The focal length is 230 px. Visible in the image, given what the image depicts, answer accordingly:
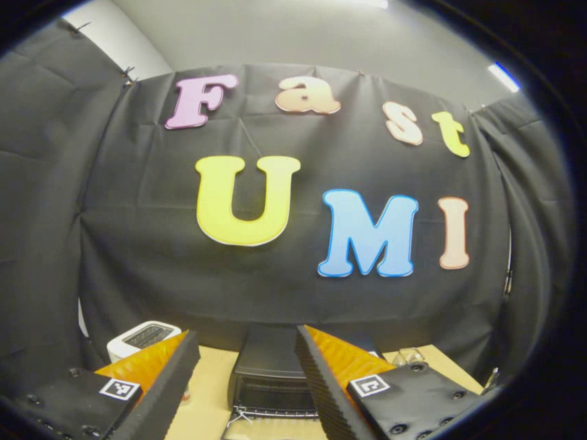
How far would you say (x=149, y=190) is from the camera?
16.12 inches

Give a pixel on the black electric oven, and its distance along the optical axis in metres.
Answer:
(269, 367), 0.226 metres

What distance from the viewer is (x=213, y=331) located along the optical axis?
15.90 inches

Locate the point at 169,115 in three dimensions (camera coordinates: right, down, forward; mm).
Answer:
(-304, -326, 458)

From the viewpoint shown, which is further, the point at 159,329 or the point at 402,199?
the point at 402,199

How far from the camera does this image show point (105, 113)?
39.3 centimetres

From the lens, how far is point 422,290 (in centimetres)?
44.0

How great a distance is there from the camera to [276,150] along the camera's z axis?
464mm

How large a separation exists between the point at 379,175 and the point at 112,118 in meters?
0.74

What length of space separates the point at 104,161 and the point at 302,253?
554 millimetres

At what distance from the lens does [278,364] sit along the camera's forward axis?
0.24 m

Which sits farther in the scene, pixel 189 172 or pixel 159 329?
pixel 189 172

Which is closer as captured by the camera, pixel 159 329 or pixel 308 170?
pixel 159 329

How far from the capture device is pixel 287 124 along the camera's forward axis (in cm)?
48.0

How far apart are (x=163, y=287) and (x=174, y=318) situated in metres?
0.09

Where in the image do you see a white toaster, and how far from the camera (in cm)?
[141, 336], 25.7 cm

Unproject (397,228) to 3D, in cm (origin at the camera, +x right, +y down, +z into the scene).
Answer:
(23.1, 1.8, 45.1)

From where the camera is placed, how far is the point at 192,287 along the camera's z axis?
0.40 metres

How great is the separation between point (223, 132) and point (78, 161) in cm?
38.4
